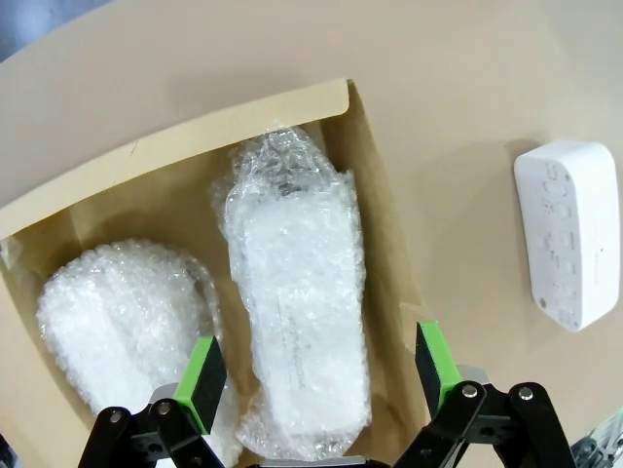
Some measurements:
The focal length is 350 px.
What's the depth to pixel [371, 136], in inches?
5.2 in
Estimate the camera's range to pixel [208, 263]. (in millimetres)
222 mm
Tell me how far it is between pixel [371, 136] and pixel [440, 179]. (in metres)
0.118 m
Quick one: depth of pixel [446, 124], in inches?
8.7 in
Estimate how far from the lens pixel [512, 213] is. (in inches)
9.7 in
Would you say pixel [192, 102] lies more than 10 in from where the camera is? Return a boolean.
false
